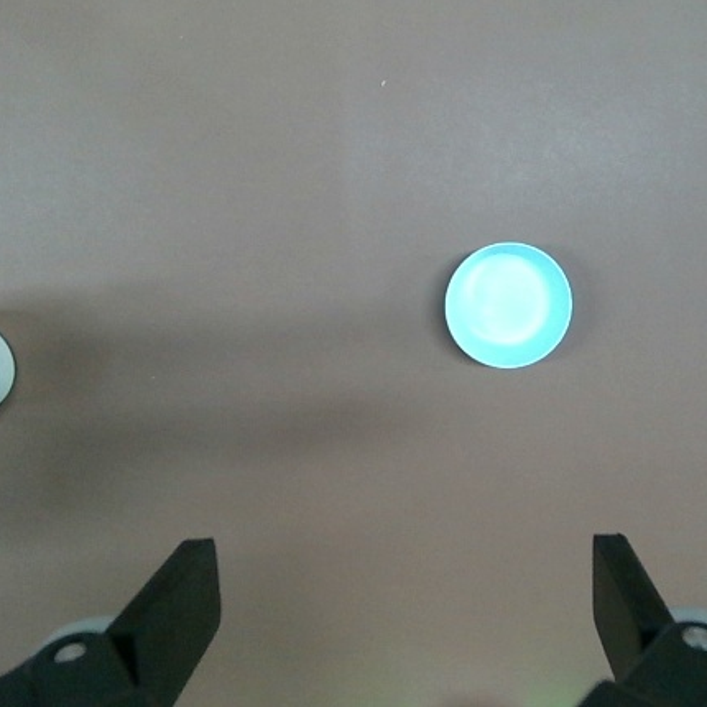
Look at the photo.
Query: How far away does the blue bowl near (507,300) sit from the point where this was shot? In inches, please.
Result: Its depth is about 25.1 in.
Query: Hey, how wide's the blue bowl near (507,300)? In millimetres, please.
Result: It measures about 122 mm.
